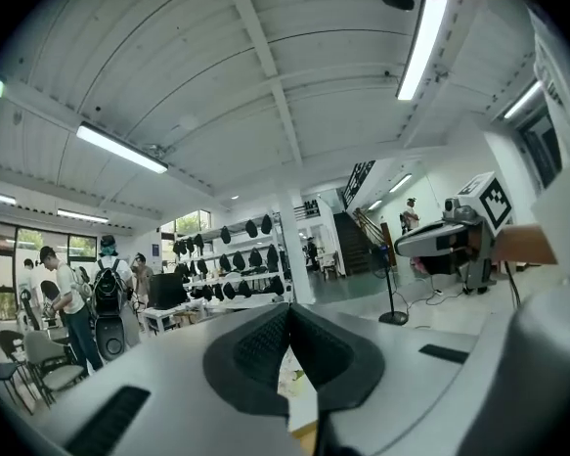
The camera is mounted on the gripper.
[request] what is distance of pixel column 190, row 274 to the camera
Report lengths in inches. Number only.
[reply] 85.1
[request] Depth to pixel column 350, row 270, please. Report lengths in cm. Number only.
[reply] 411.5
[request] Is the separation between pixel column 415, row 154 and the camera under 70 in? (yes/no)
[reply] No
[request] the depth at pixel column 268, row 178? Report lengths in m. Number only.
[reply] 2.612
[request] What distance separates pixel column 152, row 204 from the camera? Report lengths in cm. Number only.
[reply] 273.3
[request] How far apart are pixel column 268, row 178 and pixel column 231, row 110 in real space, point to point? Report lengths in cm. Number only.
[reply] 136.9
